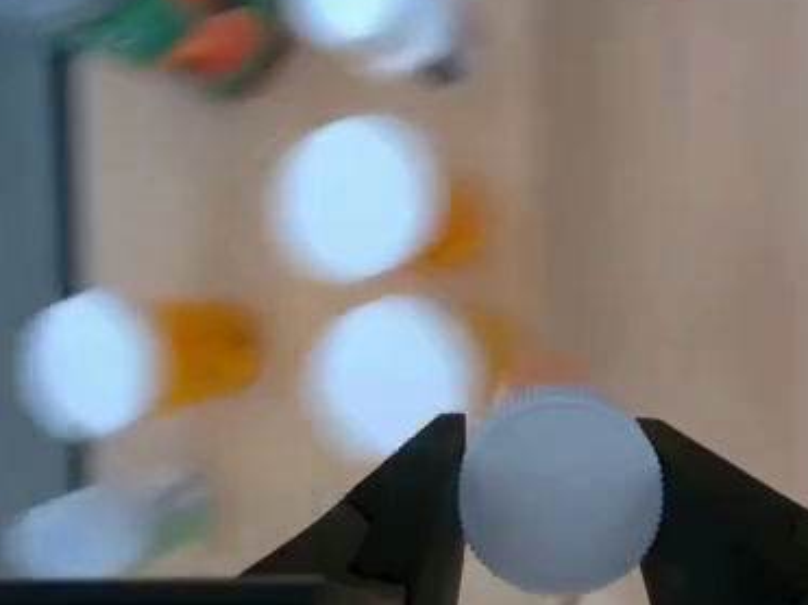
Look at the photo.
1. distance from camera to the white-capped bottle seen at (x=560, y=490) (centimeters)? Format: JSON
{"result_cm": 8.8}
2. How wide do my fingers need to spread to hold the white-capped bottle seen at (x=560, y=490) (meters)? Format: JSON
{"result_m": 0.027}
